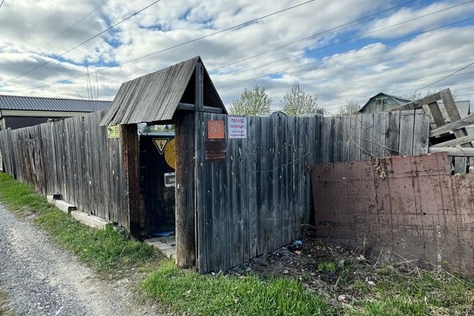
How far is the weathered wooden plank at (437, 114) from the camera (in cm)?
432.4
